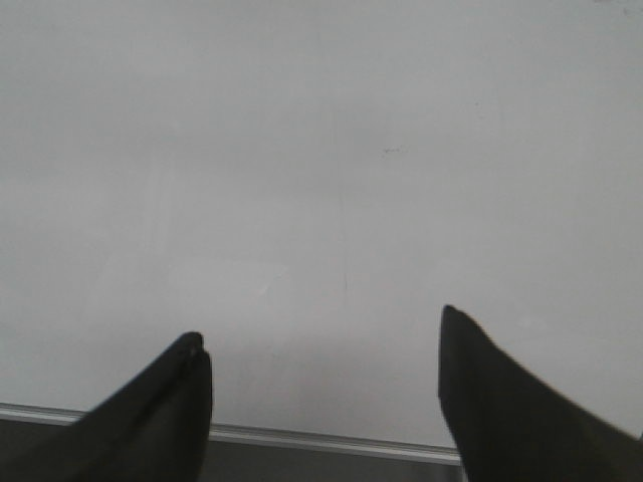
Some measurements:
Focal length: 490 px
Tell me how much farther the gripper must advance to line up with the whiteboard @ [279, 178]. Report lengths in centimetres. 19.7cm
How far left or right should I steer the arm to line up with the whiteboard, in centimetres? 2.8cm left
